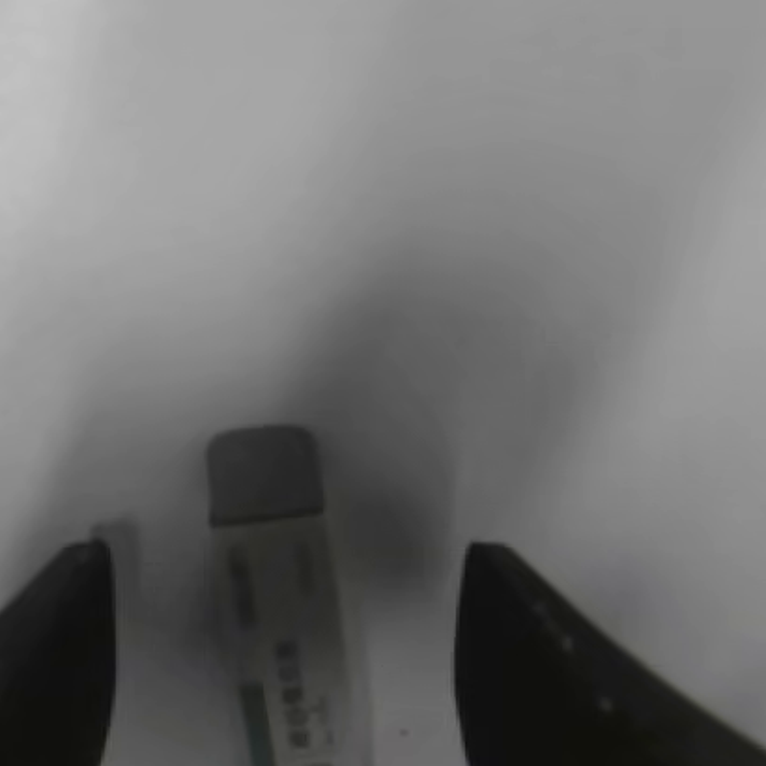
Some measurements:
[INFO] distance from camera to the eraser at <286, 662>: 11.0 cm.
